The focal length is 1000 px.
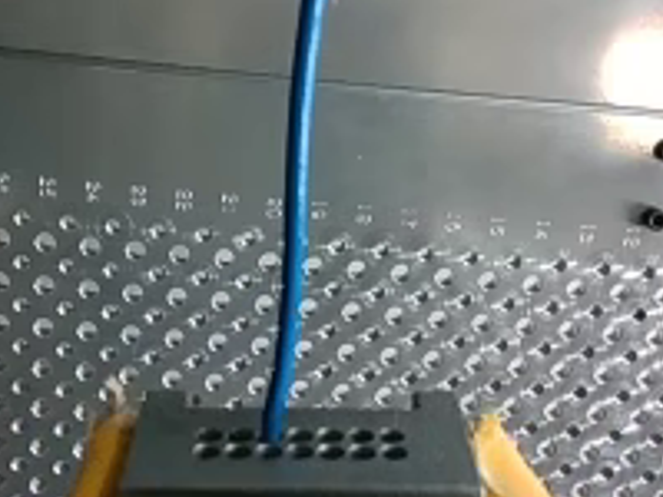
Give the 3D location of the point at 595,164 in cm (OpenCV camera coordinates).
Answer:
(11.4, -3.6, 44.4)

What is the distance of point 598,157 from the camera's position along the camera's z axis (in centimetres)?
44.3

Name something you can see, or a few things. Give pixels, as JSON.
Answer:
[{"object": "grey connector", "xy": [303, 468]}, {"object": "blue cable", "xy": [293, 167]}]

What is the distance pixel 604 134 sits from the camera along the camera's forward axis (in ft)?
1.446

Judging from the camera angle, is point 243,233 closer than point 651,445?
Yes

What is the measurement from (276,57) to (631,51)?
0.489 ft

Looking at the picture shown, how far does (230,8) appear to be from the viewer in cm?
42.0

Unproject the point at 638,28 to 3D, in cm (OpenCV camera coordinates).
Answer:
(12.7, -9.1, 43.0)

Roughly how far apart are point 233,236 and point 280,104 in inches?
2.43

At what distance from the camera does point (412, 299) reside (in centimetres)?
45.6

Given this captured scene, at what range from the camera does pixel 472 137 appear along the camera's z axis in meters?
0.438

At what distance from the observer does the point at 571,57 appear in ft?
1.417

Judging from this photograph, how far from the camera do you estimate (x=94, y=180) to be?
0.434 m

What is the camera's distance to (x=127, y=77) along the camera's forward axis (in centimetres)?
42.4

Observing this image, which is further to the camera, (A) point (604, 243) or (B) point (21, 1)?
(A) point (604, 243)

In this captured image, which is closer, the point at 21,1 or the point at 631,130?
the point at 21,1

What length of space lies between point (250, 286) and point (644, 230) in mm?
177

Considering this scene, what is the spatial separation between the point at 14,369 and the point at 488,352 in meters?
0.219
